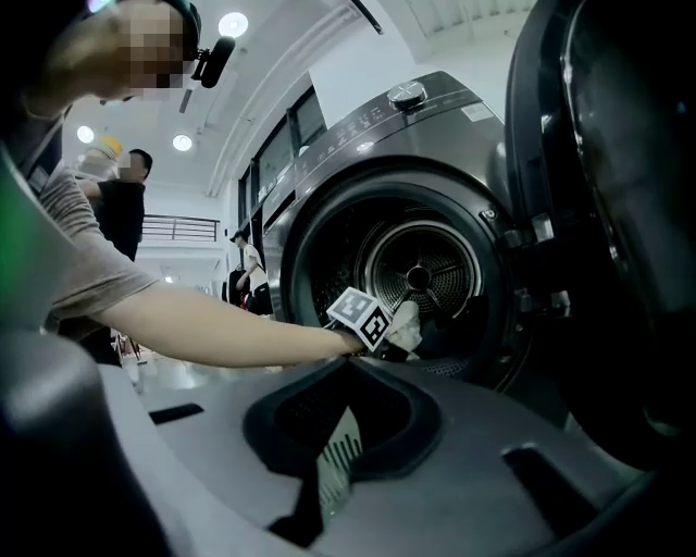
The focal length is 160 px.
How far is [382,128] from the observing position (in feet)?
0.68

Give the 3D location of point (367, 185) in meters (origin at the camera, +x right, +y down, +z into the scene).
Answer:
(0.033, -0.153, 0.251)

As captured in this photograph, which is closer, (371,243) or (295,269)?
(295,269)

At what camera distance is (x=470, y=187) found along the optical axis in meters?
0.16

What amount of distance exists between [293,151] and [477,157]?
327.9cm

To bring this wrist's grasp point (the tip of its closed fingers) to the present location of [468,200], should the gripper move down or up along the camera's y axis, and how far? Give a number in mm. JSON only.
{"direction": "up", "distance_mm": 148}

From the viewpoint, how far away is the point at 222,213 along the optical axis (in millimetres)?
4101

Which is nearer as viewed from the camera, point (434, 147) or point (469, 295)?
point (434, 147)

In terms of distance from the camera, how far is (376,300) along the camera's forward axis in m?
0.25

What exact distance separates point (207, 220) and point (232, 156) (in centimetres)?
209.3

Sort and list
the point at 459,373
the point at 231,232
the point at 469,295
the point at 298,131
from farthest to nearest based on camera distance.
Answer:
1. the point at 231,232
2. the point at 298,131
3. the point at 469,295
4. the point at 459,373

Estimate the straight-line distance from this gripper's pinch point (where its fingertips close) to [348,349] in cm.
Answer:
16.4

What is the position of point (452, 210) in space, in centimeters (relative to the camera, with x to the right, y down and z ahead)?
(13.6, -8.5, 18.1)

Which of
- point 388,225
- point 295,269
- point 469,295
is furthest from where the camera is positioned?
point 388,225

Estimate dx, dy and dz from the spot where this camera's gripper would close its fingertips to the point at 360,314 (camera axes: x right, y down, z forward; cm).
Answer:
(2.7, 0.5, 13.4)

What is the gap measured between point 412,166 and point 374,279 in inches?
23.05

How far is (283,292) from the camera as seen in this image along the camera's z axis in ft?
1.30

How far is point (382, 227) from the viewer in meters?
0.68

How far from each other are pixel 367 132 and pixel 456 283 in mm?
575

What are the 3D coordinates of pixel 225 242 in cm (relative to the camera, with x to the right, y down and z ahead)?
(-327.5, -92.9, 375.2)

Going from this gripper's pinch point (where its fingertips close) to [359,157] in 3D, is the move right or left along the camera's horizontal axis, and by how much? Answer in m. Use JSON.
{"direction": "right", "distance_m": 0.027}

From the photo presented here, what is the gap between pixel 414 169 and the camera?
0.20 metres

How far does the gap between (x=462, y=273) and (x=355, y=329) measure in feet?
1.75

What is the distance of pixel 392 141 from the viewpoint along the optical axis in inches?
7.93

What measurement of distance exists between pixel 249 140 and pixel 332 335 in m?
4.98

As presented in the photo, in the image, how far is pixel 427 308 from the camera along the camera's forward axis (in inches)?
24.51
